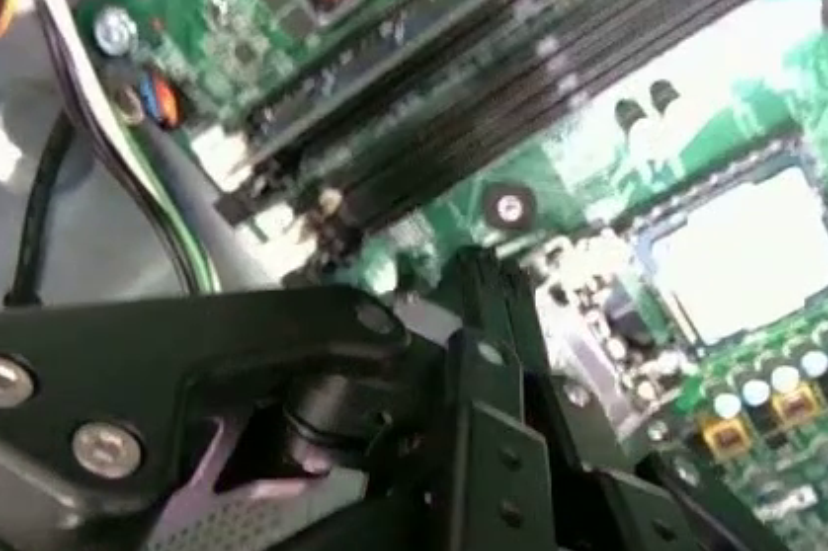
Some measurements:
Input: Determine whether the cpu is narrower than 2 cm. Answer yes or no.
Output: no
